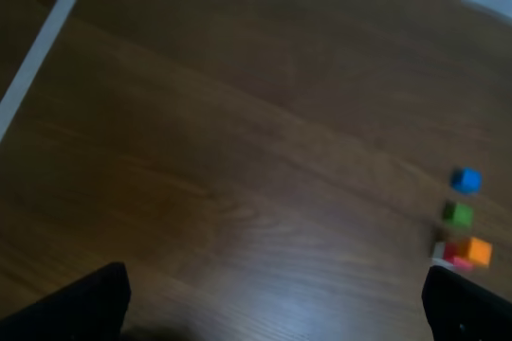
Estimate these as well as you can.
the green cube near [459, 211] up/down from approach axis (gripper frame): 17.1 cm down
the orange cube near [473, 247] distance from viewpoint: 36.8 cm
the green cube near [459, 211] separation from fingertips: 42.9 cm
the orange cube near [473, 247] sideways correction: 22.8 cm right
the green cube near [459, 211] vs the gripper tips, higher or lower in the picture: higher
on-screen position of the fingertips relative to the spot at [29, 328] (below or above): above
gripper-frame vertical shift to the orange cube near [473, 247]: 17.3 cm down
